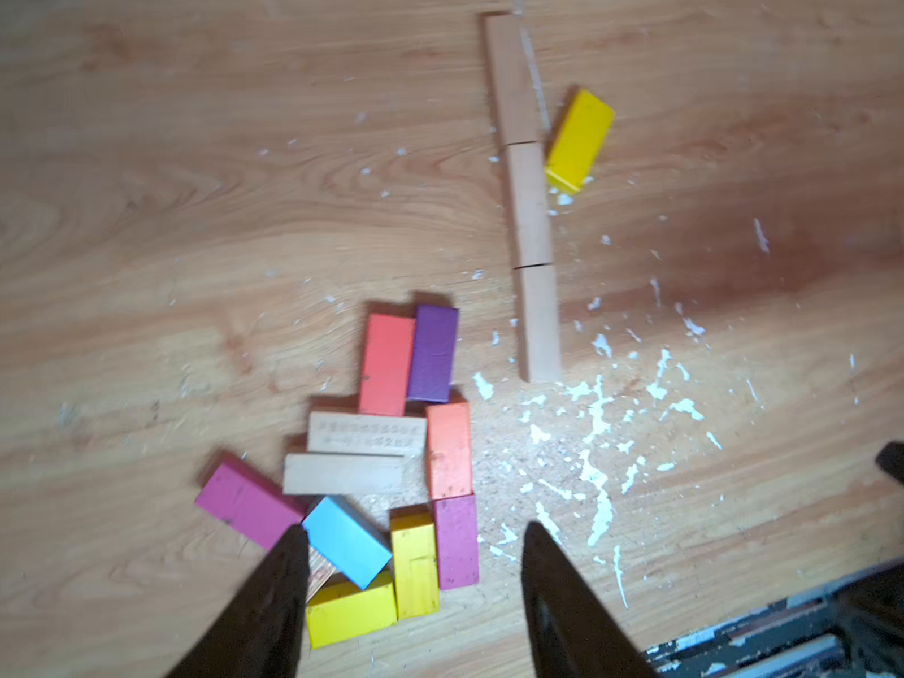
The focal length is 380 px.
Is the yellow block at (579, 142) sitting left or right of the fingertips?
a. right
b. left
a
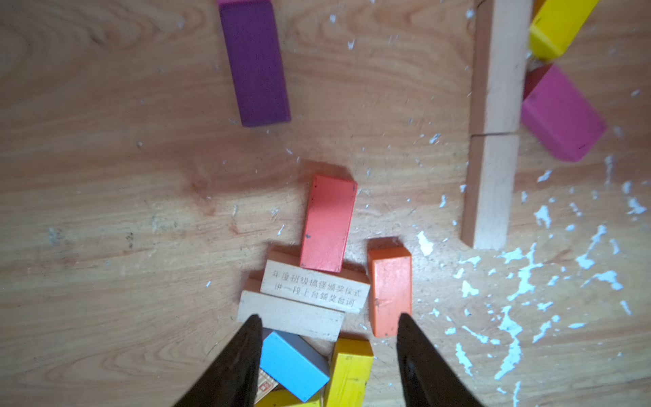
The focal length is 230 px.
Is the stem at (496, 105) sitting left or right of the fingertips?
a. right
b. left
a
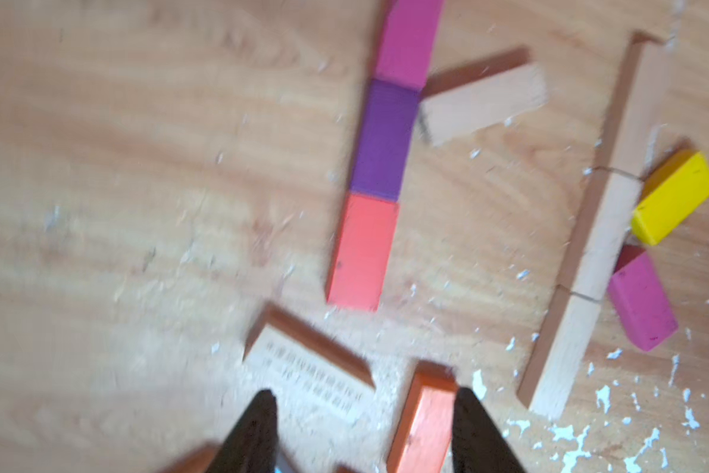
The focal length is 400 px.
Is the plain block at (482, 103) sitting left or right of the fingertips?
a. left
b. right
b
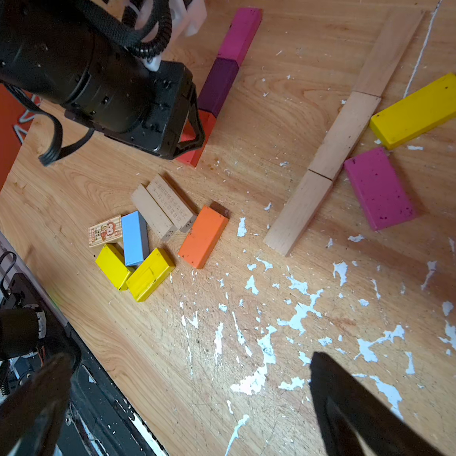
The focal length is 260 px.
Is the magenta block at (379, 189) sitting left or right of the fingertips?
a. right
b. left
a
